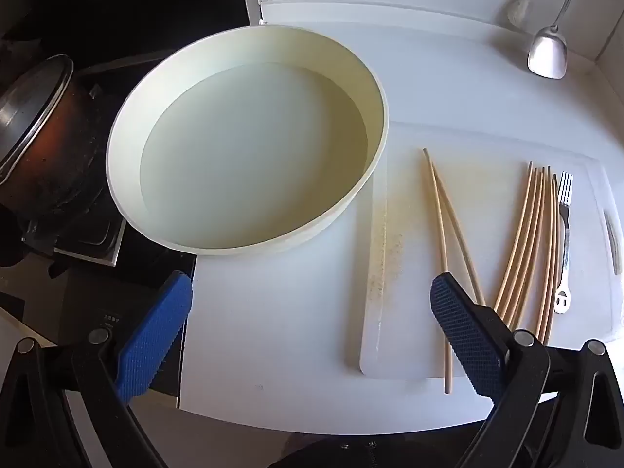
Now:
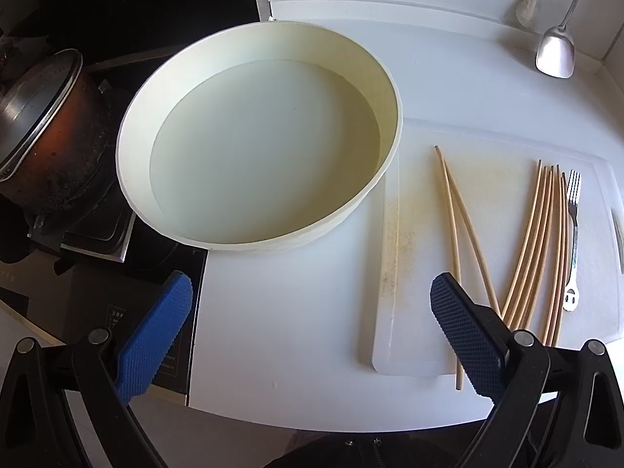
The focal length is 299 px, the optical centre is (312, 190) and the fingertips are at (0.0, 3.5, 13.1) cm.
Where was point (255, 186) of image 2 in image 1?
[242, 190]
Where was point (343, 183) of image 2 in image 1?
[330, 186]
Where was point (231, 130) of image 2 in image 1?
[219, 134]
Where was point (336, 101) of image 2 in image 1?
[323, 105]
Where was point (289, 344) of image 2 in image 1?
[277, 348]
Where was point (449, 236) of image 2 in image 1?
[437, 238]
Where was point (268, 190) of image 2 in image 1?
[255, 195]
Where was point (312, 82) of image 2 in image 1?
[300, 86]
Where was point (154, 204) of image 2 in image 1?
[144, 209]
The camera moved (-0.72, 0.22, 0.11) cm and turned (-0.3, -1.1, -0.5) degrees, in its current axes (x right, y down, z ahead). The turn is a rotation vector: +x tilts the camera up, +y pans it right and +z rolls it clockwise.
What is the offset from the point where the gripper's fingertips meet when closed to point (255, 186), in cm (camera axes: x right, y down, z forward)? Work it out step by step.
In image 1: (242, 190)
Lens distortion: small
Corrected for the turn = (242, 190) rotated by (0.3, 1.1, 0.5) degrees = (248, 188)
Disparity in x = 248 − 255 = -7 px, too small to triangulate
Depth ≈ 28.4 cm
Right of the camera = (x − centre x) × depth ÷ focal length = (255 − 312) × 28.4 ÷ 299 = -5.4 cm
Down from the camera = (y − centre y) × depth ÷ focal length = (186 − 190) × 28.4 ÷ 299 = -0.4 cm
From the fingertips = (right, down, depth) − fingertips = (-5.4, -0.4, 28.4) − (0.0, 3.5, 13.1) = (-5.4, -3.9, 15.3) cm
Between the fingers? no
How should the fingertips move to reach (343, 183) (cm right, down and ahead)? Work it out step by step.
In image 1: (330, 186)
Lens distortion: small
Corrected for the turn = (330, 186) rotated by (0.3, 1.1, 0.5) degrees = (336, 185)
Disparity in x = 336 − 343 = -7 px, too small to triangulate
Depth ≈ 28.1 cm
Right of the camera = (x − centre x) × depth ÷ focal length = (343 − 312) × 28.1 ÷ 299 = 2.9 cm
Down from the camera = (y − centre y) × depth ÷ focal length = (183 − 190) × 28.1 ÷ 299 = -0.7 cm
From the fingertips = (right, down, depth) − fingertips = (2.9, -0.7, 28.1) − (0.0, 3.5, 13.1) = (2.9, -4.2, 15.0) cm
Between the fingers? no
